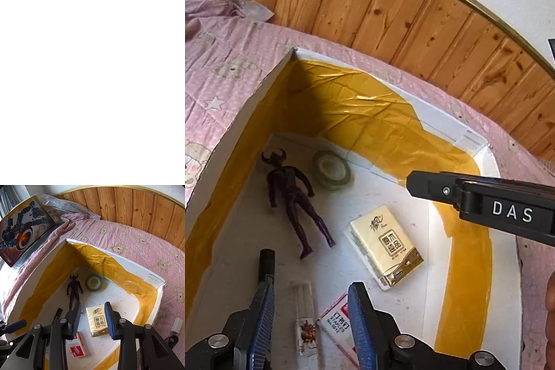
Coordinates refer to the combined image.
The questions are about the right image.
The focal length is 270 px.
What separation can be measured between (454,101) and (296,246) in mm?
500

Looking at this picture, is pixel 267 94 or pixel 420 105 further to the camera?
pixel 420 105

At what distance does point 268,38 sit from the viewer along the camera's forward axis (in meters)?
0.427

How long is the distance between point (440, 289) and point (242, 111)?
0.248m

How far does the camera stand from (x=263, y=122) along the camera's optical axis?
0.725 feet

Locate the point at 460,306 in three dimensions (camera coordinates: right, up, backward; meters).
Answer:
(0.089, -0.107, -0.225)

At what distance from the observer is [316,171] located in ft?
0.961

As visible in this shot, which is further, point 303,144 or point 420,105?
point 303,144

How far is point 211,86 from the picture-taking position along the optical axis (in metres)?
0.305

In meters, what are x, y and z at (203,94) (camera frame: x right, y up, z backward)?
(-0.207, 0.127, -0.292)

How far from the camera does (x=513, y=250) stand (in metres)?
0.197

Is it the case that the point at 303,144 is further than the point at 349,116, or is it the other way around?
the point at 303,144

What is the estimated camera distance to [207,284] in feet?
0.598

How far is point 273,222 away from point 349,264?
0.084 meters

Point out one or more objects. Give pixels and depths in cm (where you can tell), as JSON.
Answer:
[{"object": "white foam box", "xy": [506, 280], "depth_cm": 19.0}, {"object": "tissue pack", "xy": [384, 249], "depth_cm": 25.2}, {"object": "tape roll", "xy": [332, 170], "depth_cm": 30.5}, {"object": "clear narrow packet", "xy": [308, 324]}, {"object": "black marker", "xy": [267, 262], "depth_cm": 20.8}]

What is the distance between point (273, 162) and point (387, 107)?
128mm

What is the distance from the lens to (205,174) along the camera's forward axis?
0.122m

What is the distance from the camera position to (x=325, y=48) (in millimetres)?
478
